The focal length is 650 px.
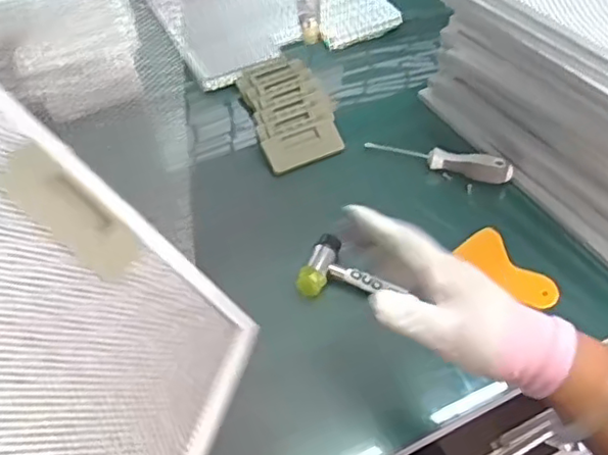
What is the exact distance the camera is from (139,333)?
371 millimetres

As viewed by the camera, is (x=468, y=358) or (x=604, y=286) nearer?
(x=468, y=358)

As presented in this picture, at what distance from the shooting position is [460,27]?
2.089 feet

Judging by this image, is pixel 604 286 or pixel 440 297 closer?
pixel 440 297

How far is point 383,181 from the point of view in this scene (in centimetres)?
72.2

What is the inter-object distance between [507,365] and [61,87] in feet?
1.477

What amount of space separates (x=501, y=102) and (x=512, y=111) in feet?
0.053

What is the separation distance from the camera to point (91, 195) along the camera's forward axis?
37.9 centimetres

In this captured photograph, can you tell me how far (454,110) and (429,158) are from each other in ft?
0.264

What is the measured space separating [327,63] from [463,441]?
3.566ft

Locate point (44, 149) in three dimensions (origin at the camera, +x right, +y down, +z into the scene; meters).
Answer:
(-0.144, -0.043, 0.366)

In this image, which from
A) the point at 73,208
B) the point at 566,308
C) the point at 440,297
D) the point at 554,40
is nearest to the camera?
the point at 73,208

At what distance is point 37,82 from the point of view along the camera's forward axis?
23.38 inches

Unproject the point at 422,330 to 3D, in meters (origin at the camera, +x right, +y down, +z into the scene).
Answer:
(0.072, 0.062, 0.395)

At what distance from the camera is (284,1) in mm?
870

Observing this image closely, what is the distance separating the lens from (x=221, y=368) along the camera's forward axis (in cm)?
40.3

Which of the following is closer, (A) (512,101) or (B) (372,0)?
(A) (512,101)

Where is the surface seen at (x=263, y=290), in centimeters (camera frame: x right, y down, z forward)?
(-4.4, 6.8, 70.8)

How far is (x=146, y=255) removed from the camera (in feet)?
1.301

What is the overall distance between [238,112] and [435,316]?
1.504 feet

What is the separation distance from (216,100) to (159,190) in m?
0.126

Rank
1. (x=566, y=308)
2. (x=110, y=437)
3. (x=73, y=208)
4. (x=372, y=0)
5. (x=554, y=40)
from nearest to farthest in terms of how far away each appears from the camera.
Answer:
(x=110, y=437), (x=73, y=208), (x=554, y=40), (x=566, y=308), (x=372, y=0)

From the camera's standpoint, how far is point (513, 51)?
599 mm
